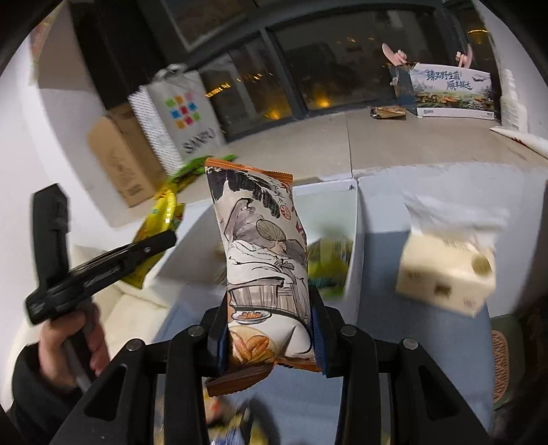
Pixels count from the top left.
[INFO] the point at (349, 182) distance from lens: 0.291 m
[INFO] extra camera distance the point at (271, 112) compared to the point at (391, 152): 0.471 m
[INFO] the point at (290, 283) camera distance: 0.094 m
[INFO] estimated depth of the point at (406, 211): 0.298 m
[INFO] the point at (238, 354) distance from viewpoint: 0.073 m
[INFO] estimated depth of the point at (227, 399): 0.220 m
